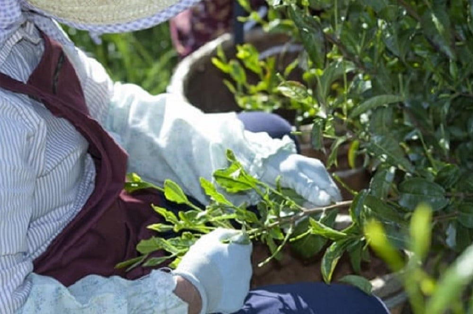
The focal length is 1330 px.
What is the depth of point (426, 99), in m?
1.959
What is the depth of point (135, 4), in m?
1.759
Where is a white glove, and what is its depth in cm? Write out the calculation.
Location: (302, 177)
Edges: (266, 160), (340, 196)
Apparent size = √((340 - 266)² + (196 - 160)²) = 82 px
Real size ≈ 12.0 cm
Distance from the camera = focal length · real size / apparent size = 1330 · 12.0 / 82 = 194.6 cm
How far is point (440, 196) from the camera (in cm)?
181.3
